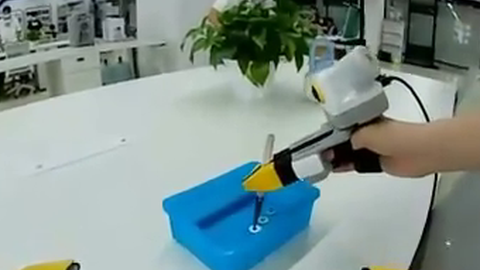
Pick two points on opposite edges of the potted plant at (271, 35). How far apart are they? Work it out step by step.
Actual size ~ 33.8 cm
Endpoints: (210, 63), (310, 18)
Size in pixels = sqrt((310 - 210)**2 + (63 - 18)**2) = 110 px
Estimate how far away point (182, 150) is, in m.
0.60
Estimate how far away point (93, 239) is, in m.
0.34
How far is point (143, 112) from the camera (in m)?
0.83
